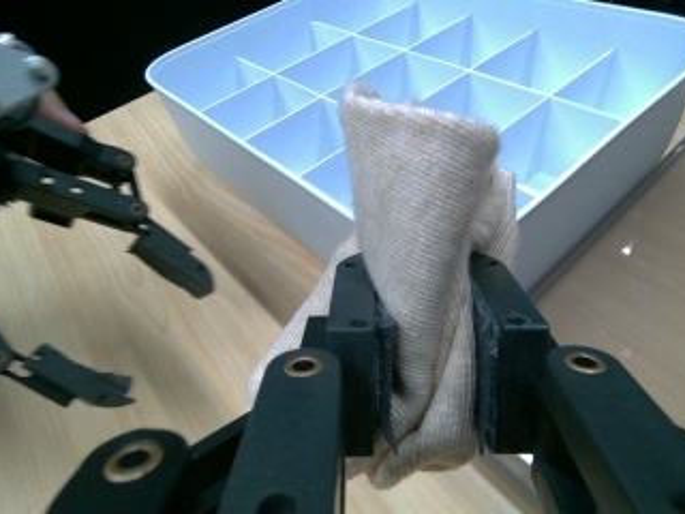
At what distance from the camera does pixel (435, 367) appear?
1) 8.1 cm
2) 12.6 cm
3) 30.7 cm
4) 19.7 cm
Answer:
1) 8.1 cm
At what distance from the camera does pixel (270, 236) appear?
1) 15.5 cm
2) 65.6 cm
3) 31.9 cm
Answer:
3) 31.9 cm
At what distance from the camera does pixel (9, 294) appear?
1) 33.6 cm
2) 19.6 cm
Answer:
1) 33.6 cm
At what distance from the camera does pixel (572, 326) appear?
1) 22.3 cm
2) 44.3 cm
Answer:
1) 22.3 cm
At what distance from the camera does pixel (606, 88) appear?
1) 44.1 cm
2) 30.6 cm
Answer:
2) 30.6 cm
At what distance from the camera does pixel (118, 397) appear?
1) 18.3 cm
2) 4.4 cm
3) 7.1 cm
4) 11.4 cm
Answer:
1) 18.3 cm
